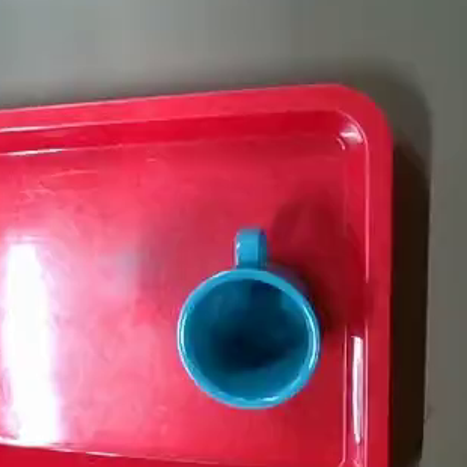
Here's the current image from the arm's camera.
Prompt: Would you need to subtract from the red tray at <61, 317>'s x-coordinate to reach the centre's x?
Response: No.

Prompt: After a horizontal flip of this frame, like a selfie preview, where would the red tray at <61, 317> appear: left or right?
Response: Right.

